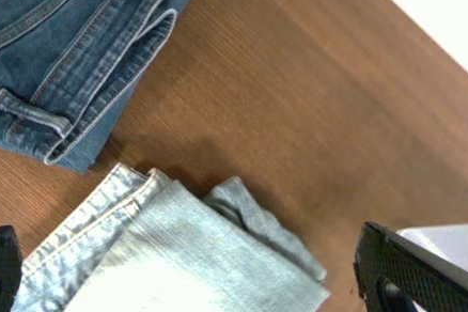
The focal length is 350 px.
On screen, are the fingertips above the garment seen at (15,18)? No.
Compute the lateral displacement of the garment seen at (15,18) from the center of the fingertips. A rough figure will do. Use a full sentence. Measured sideways from the fingers, the position of the garment seen at (15,18) is 14cm left.
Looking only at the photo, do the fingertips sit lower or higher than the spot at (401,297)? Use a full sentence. The fingertips are higher in the photo.
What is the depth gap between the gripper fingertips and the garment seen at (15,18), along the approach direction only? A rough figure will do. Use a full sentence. In the pointing direction, the distance still to close between the jaws and the garment seen at (15,18) is 22cm.
